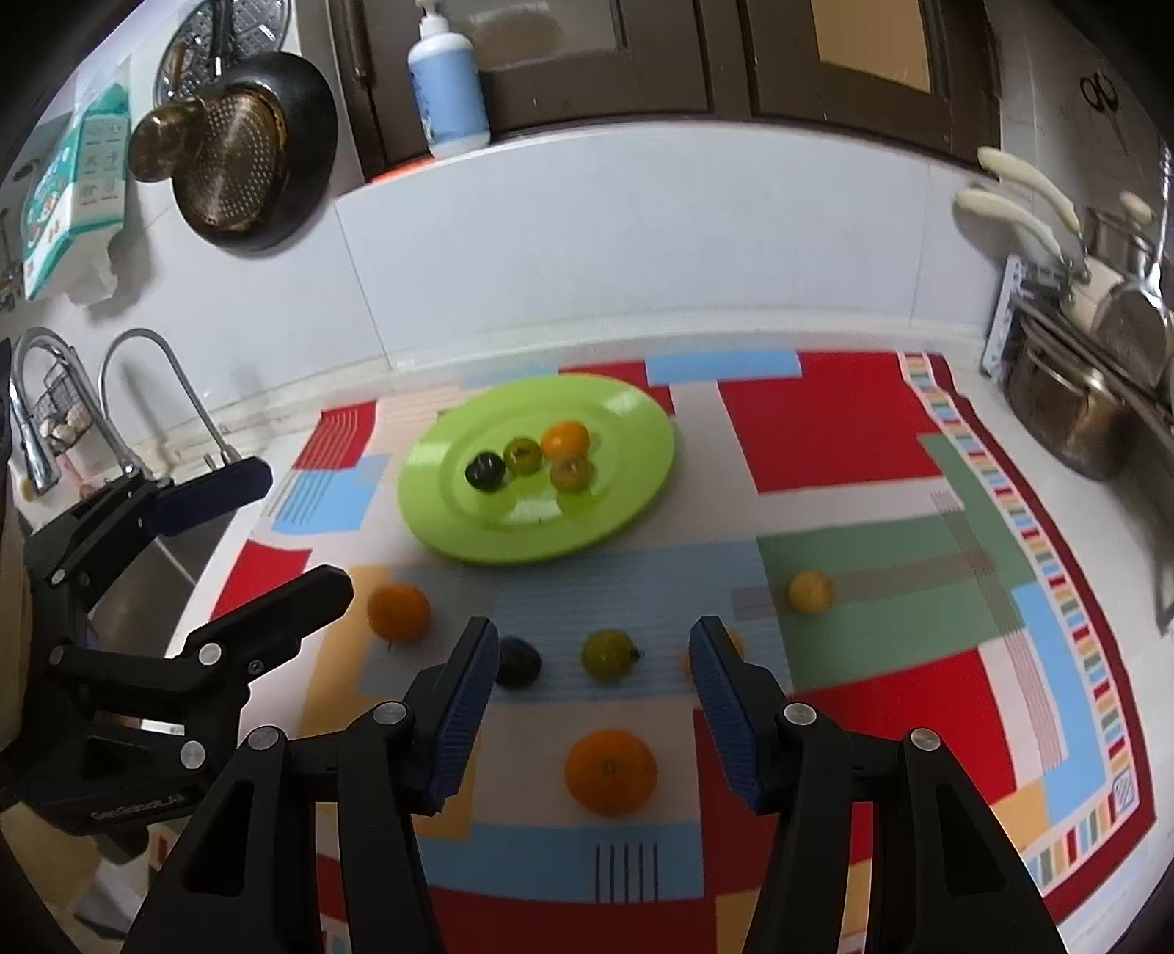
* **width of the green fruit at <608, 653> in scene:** 2.9 centimeters
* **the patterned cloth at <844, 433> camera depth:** 34.0 centimeters
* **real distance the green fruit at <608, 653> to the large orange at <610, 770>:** 6.3 centimeters
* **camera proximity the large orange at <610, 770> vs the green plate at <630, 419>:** the large orange
